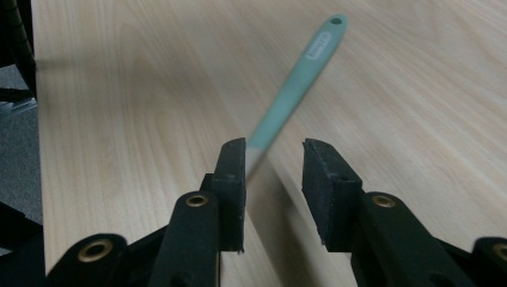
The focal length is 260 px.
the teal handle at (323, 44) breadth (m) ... 0.013
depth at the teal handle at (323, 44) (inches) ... 5.9
